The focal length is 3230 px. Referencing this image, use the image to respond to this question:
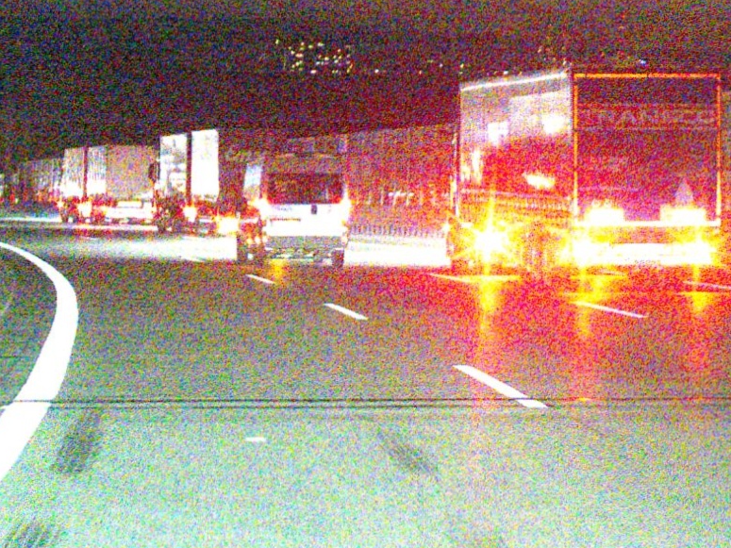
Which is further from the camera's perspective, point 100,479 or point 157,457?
point 157,457

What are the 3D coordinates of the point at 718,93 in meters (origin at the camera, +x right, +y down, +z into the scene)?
(5.82, -2.95, 53.39)

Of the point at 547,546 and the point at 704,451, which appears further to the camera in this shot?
the point at 704,451

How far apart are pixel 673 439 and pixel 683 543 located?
7.33 m

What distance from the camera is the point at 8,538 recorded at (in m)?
15.6

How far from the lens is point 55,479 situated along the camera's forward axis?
1932 cm

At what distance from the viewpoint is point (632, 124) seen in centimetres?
5329

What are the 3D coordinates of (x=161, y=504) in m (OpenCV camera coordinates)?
(-1.11, 1.25, 17.69)

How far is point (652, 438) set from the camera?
22.7m

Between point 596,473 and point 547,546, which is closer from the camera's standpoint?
point 547,546

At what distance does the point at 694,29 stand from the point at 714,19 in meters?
0.37

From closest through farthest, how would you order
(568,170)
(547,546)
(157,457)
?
(547,546) → (157,457) → (568,170)

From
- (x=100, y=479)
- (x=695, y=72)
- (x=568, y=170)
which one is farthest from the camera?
(x=568, y=170)

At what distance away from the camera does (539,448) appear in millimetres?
21793

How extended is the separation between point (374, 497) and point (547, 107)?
138 feet

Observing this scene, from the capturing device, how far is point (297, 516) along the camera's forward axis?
55.5ft

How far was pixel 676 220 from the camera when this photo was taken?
175 ft

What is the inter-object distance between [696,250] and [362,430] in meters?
32.6

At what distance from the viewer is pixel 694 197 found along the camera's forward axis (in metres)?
53.3

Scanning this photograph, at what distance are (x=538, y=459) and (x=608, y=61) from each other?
32.7 meters

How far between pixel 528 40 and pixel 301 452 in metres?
32.5

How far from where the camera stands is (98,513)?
17050 mm

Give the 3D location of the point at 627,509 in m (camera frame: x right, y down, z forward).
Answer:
(1.40, 1.26, 17.34)
